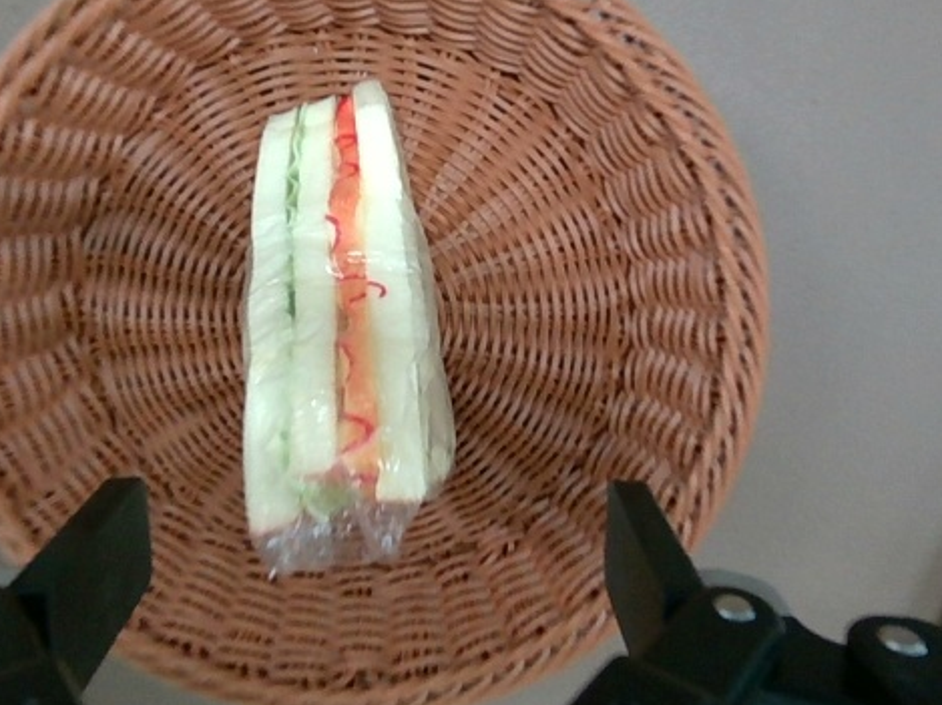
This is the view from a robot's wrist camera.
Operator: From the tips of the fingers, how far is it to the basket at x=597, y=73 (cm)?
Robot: About 16.5 centimeters.
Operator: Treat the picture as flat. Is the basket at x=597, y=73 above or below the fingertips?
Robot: The basket at x=597, y=73 appears above the fingertips in the picture.
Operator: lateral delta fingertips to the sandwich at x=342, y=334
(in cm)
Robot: Roughly 1.5 centimeters left.
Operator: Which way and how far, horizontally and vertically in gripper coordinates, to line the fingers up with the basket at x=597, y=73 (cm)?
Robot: Move the gripper 6.6 centimeters right and 9.2 centimeters up.
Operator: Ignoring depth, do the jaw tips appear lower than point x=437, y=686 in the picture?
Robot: No.
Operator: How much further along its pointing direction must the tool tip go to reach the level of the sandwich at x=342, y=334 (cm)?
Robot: Roughly 5.6 centimeters ahead of the tips.
